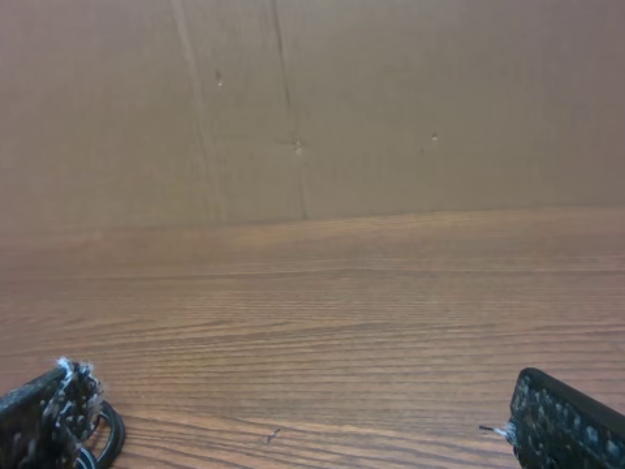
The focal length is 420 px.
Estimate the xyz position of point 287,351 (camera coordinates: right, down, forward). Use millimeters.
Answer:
(-23, 108, 390)

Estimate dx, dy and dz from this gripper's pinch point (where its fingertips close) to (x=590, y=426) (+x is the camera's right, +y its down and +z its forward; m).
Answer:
(0.048, -0.002, -0.024)

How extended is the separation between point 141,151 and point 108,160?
0.224 ft

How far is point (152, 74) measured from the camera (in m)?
0.620

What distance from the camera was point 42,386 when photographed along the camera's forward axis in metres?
0.077

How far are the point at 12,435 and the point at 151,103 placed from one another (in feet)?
2.137

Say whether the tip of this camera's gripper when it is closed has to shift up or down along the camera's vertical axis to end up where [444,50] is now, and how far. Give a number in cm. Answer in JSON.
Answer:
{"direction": "up", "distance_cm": 26.4}

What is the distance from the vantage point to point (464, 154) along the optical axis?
0.573 metres

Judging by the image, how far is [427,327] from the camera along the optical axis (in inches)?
15.30

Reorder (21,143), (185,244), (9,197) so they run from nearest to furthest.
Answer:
(185,244) → (21,143) → (9,197)

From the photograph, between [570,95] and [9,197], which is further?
[9,197]

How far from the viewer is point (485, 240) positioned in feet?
1.696

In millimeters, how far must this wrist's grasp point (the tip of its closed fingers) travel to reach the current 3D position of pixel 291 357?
297

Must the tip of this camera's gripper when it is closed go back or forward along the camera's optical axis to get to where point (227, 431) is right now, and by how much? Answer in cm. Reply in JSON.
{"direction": "forward", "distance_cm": 22.2}

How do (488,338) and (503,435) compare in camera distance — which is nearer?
(503,435)

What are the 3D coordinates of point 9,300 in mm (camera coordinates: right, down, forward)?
(-413, 90, 567)

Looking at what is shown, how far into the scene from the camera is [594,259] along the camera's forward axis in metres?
0.445

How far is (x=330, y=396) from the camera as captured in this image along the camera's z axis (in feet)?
1.090

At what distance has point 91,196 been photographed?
740 mm

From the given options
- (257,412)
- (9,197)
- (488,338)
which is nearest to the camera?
(257,412)

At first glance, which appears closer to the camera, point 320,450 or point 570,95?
point 320,450

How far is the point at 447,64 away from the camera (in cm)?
53.1

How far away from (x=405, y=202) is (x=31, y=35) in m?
0.624

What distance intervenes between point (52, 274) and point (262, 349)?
41.4 cm

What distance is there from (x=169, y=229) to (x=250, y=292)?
28.6 cm

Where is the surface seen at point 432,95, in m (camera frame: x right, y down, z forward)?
(0.158, -0.181, 0.550)

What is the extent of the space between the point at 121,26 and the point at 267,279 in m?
0.426
